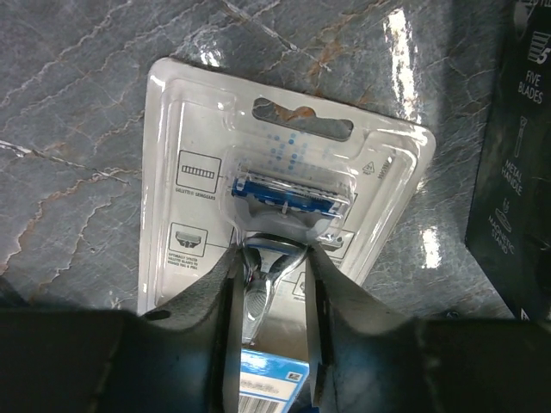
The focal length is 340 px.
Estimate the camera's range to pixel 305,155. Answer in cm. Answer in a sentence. Pixel 305,155 lies at roughly 12.7 centimetres from the camera.
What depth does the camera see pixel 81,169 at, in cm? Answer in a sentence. The camera is separated from pixel 81,169 by 13.3 centimetres.
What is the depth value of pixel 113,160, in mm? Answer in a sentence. Pixel 113,160 sits 130 millimetres from the camera.
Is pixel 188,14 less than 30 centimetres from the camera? Yep
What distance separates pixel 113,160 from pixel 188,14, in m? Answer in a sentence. The vector from pixel 113,160 to pixel 188,14 has a length of 0.062 metres.
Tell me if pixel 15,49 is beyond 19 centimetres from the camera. Nope
